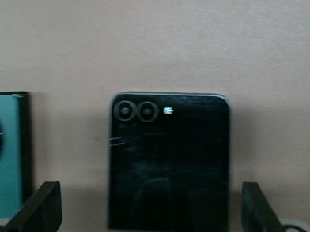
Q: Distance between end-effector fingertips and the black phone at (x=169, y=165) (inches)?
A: 0.7
